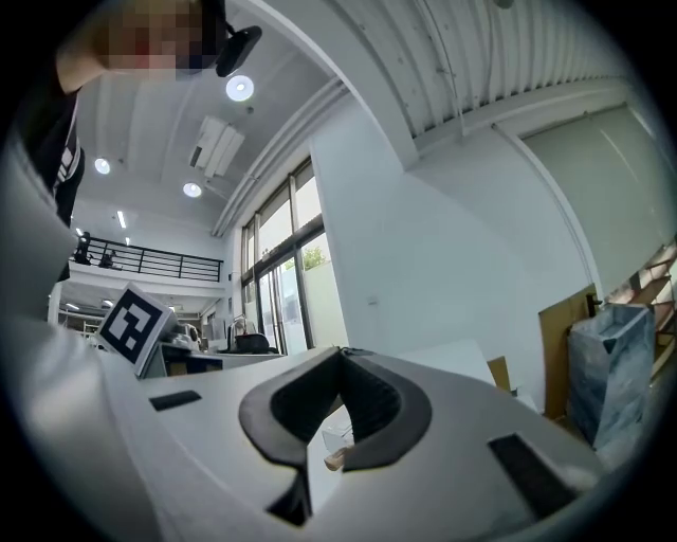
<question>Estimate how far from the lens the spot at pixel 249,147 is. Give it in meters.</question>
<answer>3.256 meters</answer>
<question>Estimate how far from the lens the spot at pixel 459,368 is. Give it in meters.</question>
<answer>0.550 meters</answer>
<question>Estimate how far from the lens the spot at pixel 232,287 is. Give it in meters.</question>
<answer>4.016 meters</answer>
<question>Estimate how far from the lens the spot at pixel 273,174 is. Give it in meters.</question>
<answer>3.374 meters</answer>
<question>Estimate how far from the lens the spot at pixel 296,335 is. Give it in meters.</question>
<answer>2.586 meters</answer>
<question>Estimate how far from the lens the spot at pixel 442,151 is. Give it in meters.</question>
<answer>1.228 meters</answer>
